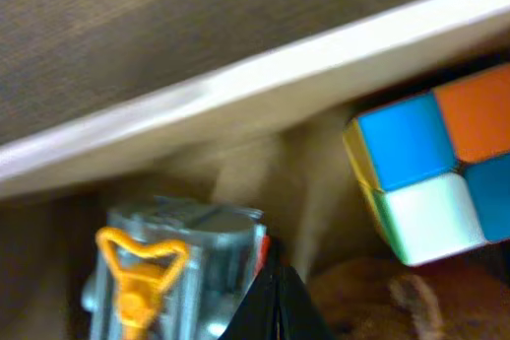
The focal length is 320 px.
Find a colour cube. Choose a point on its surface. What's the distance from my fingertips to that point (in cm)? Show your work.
Where the fingertips would meet: at (278, 282), depth ≈ 9.5 cm
Colour cube: at (451, 159), depth ≈ 9.0 cm
Ahead = object depth - fingertip depth = 9.0 - 9.5 = -0.5 cm
Right of the fingertips ≈ 4.9 cm
Down from the fingertips ≈ -3.7 cm
Straight-line distance = √(ahead² + right² + down²) = √((-0.5)² + 4.9² + (-3.7)²) = 6.2 cm
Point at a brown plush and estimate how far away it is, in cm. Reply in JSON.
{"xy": [388, 305], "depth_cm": 9.6}
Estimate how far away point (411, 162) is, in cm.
9.1
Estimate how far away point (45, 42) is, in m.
0.171
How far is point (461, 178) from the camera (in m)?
0.090
